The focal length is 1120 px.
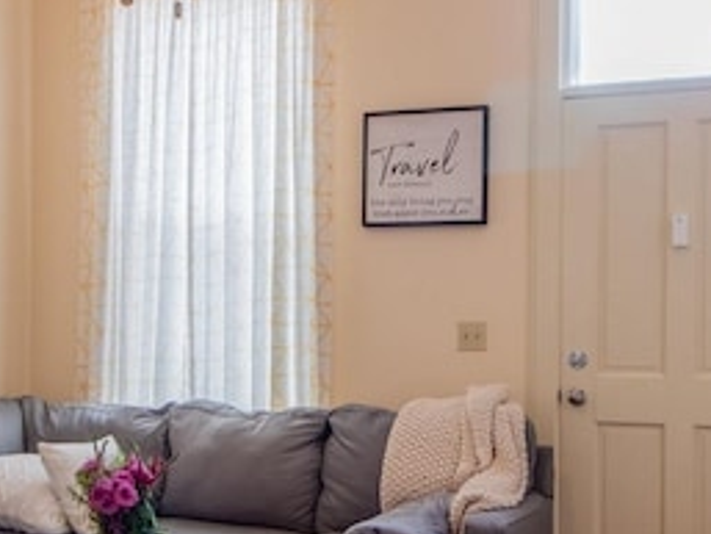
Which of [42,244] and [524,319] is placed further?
[42,244]

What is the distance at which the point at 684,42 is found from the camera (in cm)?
409

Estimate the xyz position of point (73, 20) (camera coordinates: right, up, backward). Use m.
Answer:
(-1.23, 1.06, -4.91)

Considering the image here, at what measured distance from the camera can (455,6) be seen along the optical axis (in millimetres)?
4301

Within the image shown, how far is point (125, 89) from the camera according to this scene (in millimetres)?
4724

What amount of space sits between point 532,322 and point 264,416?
1052mm

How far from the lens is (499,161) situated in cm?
419

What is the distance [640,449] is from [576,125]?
1178 millimetres

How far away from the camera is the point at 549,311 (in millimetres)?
4097

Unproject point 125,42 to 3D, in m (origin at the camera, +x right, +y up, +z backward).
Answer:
(-0.96, 0.93, -4.73)

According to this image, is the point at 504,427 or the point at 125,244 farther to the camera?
the point at 125,244

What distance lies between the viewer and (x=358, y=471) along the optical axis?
12.9 feet

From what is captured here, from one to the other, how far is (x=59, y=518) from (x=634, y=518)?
6.57 ft

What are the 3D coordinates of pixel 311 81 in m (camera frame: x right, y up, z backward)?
(-0.18, 0.72, -4.43)

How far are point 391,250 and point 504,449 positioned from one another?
96cm

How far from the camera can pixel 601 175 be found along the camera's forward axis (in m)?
4.08

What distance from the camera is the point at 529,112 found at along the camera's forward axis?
13.7 ft

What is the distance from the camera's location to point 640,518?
395cm

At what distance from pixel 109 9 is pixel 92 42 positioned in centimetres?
16

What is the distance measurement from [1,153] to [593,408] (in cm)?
268
